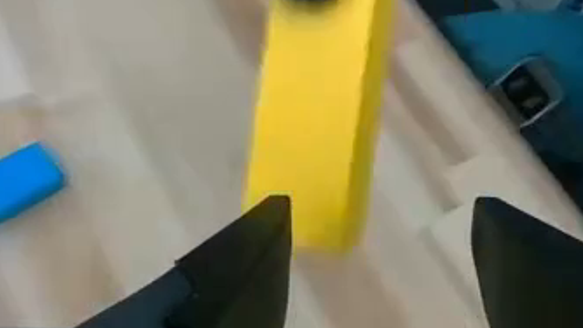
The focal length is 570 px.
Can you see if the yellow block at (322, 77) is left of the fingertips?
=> Yes
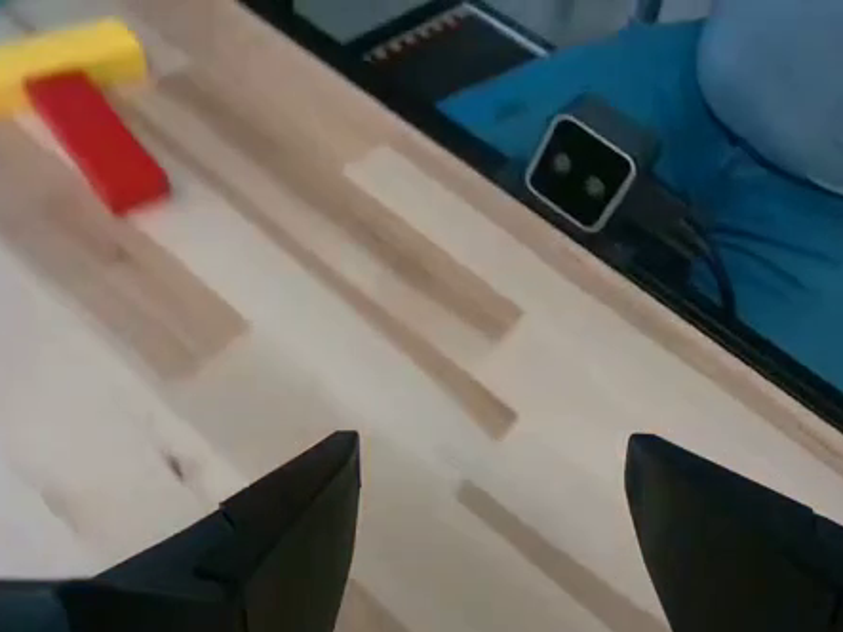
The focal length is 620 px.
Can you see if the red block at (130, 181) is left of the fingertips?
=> Yes
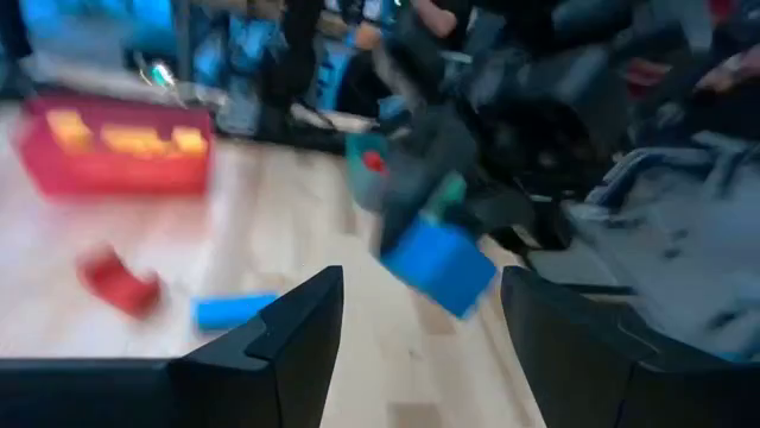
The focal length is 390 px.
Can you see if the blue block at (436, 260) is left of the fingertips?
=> No
